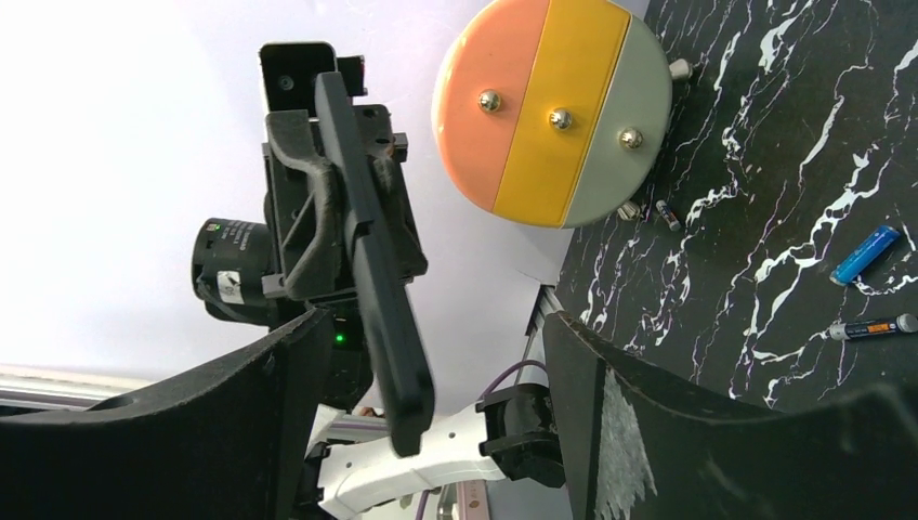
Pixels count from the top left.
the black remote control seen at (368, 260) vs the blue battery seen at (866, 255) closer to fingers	black remote control
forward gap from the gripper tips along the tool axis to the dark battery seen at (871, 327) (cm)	5.8
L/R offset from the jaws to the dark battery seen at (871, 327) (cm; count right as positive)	24.6
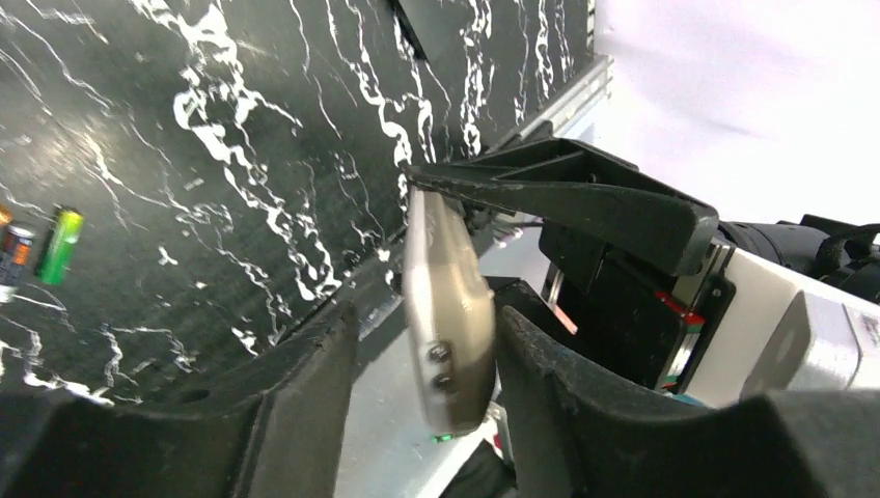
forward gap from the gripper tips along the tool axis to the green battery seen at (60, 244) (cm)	7.9
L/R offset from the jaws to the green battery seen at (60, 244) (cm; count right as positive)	-20.4
